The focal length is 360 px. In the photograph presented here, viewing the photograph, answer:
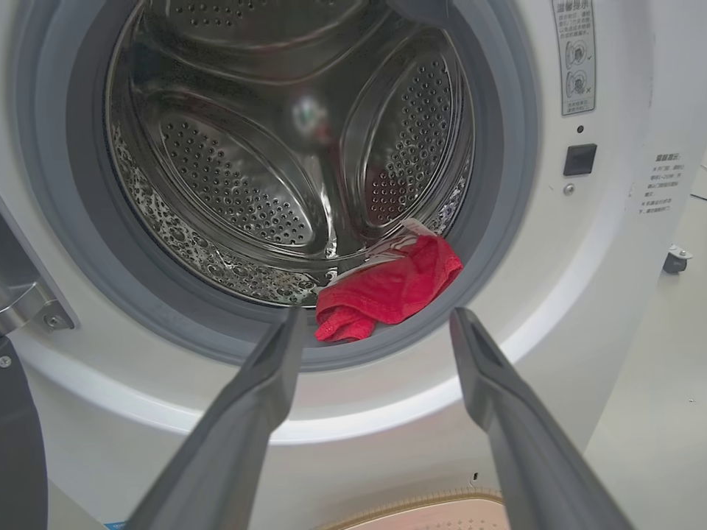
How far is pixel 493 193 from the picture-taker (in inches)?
10.45

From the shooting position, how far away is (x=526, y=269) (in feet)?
0.965

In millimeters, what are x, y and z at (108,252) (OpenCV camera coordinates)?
(-178, -9, 272)

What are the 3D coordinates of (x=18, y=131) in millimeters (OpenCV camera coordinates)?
(-202, -81, 225)

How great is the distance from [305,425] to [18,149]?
31.6 cm

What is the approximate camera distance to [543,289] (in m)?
0.297

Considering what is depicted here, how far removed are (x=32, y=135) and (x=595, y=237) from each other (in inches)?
15.54

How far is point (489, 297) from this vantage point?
0.312 m

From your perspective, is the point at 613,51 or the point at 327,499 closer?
the point at 613,51

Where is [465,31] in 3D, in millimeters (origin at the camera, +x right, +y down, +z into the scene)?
(70, -147, 222)

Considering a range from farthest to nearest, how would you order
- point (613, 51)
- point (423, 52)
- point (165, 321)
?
1. point (423, 52)
2. point (165, 321)
3. point (613, 51)

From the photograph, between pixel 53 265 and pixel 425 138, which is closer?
pixel 53 265

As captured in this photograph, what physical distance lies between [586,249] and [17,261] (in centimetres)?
42.2

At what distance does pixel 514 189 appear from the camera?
0.864ft

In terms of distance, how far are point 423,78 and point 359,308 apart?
39.5 centimetres

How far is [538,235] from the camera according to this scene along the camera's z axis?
0.280 meters

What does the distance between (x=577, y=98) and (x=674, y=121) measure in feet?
0.232

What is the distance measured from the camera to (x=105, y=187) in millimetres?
281

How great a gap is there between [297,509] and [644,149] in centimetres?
45.7

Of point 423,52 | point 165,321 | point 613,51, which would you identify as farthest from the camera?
point 423,52

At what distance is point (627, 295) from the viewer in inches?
11.83

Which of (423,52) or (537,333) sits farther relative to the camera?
(423,52)

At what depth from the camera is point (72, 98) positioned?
8.86 inches
